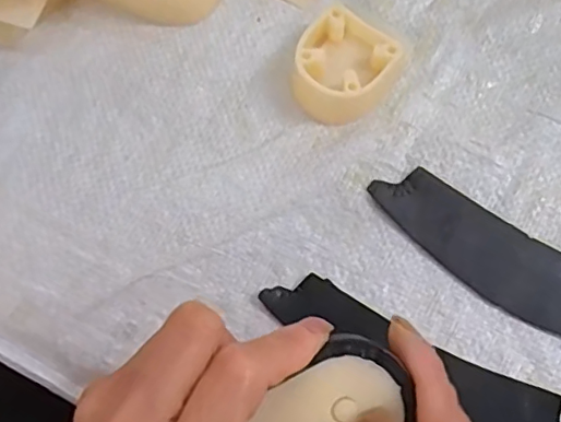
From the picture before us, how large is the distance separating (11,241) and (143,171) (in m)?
0.069

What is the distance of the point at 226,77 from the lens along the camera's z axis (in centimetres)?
32.7

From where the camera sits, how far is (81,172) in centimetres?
31.4

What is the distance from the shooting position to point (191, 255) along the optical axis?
0.296 meters

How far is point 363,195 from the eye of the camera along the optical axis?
0.302m

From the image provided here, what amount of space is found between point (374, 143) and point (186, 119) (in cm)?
9.7

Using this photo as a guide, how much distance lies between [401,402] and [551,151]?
169 millimetres

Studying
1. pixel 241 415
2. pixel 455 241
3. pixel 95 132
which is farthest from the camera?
pixel 95 132

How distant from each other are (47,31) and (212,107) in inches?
3.91

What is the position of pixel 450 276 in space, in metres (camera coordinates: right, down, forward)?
(0.082, 0.031, 0.289)

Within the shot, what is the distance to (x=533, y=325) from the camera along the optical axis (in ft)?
0.914

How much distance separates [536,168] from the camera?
0.980ft

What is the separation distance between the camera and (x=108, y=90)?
0.328 metres

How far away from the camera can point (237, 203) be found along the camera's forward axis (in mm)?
302

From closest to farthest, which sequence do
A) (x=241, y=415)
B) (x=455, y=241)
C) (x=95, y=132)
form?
(x=241, y=415)
(x=455, y=241)
(x=95, y=132)

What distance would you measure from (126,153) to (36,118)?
49 millimetres

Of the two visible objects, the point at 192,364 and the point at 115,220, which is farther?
the point at 115,220

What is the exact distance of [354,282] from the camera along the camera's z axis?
29.0cm

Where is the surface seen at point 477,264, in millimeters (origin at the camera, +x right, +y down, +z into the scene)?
(95, 25, 287)

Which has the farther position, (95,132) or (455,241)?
(95,132)

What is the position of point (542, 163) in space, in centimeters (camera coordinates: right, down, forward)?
(13.2, -2.4, 29.9)

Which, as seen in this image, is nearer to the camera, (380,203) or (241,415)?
(241,415)

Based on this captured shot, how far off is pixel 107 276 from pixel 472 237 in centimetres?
17.4
